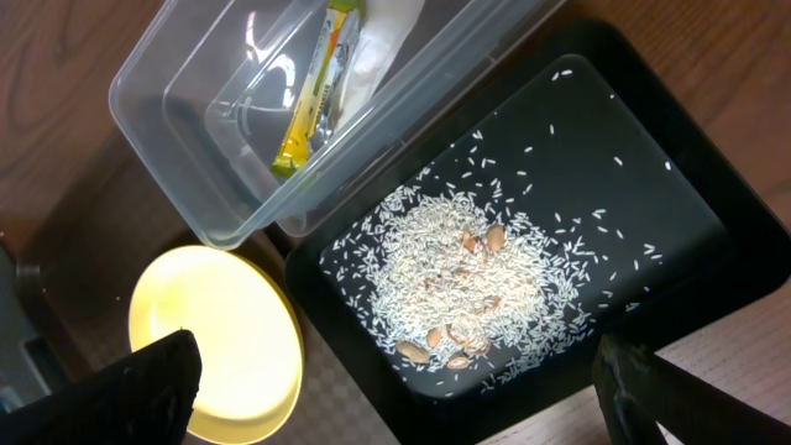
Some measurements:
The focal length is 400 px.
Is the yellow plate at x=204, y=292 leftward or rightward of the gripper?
Left.
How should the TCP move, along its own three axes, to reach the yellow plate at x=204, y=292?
174 mm to the left / 142 mm down / 235 mm forward.
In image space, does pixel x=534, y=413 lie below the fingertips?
Yes.
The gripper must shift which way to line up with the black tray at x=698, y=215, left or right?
Right.
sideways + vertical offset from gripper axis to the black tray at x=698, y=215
192 mm to the right / 30 mm down.
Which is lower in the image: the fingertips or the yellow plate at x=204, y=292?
The fingertips.
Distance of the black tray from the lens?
250 mm.
